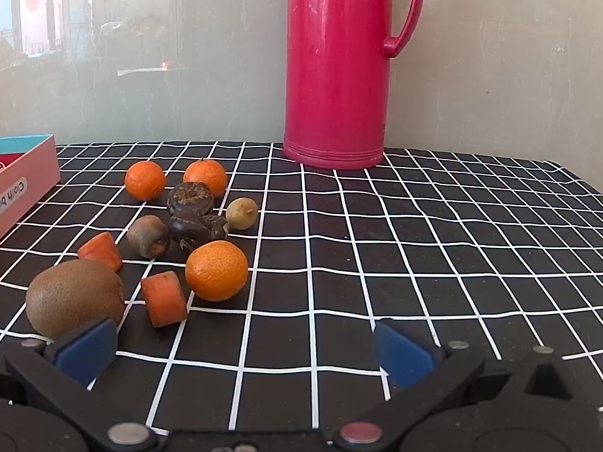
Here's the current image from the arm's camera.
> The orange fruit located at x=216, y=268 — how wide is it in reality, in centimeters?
3.8
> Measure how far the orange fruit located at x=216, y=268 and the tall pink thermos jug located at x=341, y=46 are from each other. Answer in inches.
12.1
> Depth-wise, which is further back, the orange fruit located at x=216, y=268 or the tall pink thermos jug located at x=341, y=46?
tall pink thermos jug
